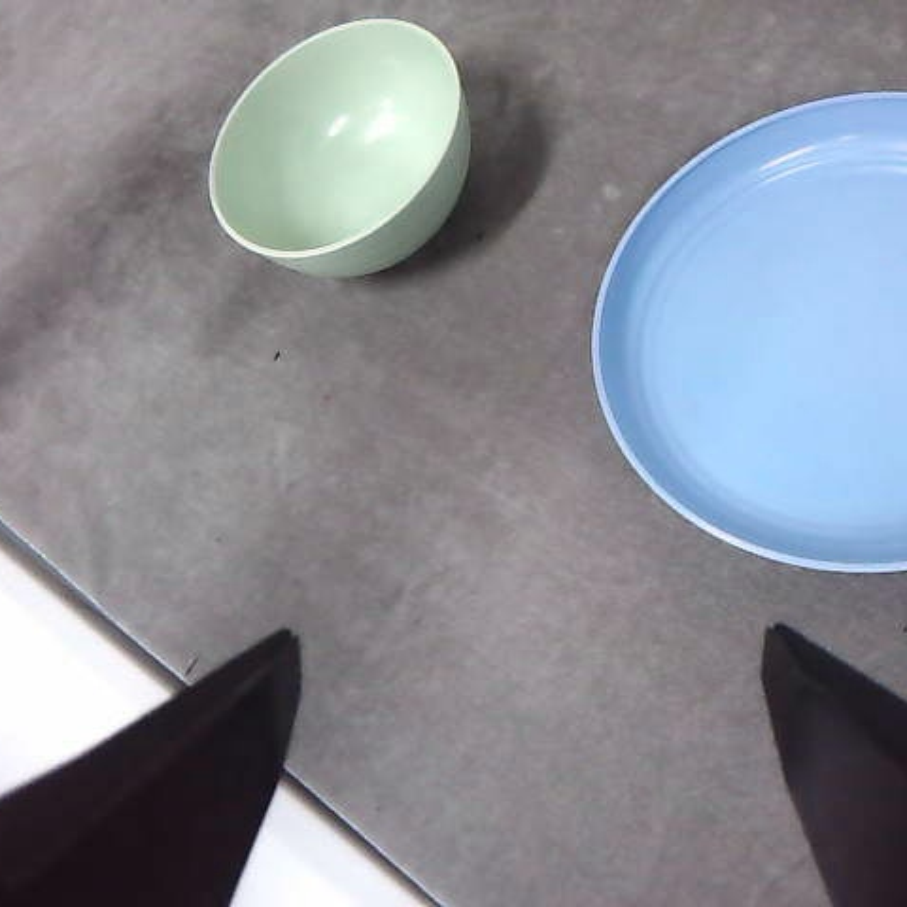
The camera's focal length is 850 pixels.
Query: What lateral correction lines the TCP up with the bowl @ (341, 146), in inches? Leave out the unit. Positive means right.
Result: -4.1
Query: How far does the TCP still need to travel forward to reach the level of the bowl, in inches? Leave out the unit.
Result: 15.4
Query: Measure the sideways offset of the plate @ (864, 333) from the jaws. Give it in inches. Leave out the unit. Positive means right.
Result: 5.3
Query: What's the approach distance from the fingertips to the plate, in inches? Leave out the unit.
Result: 9.2
